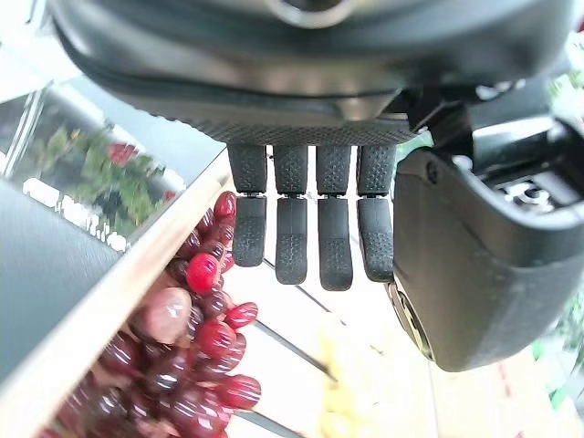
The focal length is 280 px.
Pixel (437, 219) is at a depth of 67 millimetres.
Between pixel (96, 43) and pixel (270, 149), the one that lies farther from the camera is pixel (270, 149).
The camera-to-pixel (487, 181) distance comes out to 54 millimetres.
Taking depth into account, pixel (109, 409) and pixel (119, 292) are 77 millimetres apart.
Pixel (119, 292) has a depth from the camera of 98 millimetres.
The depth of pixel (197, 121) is 66 millimetres.
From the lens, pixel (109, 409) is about 131 millimetres away.
